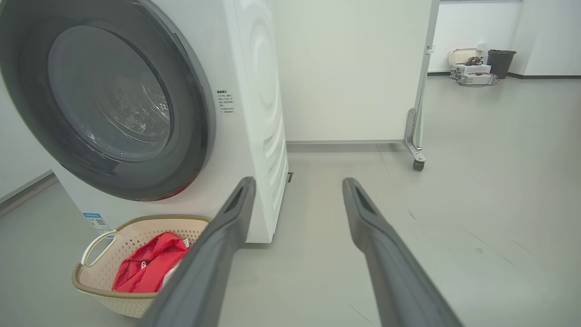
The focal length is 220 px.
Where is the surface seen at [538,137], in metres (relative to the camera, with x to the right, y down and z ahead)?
(1.273, -0.224, 1.070)

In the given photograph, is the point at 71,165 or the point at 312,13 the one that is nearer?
the point at 71,165

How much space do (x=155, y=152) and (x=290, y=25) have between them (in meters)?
0.73

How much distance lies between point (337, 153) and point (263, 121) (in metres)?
0.69

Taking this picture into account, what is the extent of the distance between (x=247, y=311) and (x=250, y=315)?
1.5 centimetres

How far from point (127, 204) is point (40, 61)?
37.2 cm

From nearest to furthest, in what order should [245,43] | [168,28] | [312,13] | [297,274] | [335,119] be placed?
[168,28], [245,43], [297,274], [312,13], [335,119]

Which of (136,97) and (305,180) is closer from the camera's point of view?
(136,97)

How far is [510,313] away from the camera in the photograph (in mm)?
446

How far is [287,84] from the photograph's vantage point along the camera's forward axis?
100.8cm

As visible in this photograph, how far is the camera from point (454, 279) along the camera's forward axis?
53.1 centimetres

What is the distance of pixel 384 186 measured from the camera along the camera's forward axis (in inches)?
35.20

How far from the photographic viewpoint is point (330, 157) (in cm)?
116.8

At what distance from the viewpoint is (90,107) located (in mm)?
553

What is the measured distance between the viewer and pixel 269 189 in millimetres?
650

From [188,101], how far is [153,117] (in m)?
0.17

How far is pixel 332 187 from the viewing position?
0.93 metres

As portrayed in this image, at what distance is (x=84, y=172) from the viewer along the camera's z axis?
1.794 feet

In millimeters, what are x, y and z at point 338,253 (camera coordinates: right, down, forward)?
(143, 208, 644)

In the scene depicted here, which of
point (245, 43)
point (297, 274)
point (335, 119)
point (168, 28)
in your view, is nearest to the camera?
point (168, 28)

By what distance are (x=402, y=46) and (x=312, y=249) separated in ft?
2.81

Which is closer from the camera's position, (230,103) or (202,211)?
(230,103)

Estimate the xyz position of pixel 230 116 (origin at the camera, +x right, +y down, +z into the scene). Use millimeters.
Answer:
(-120, -132, 461)
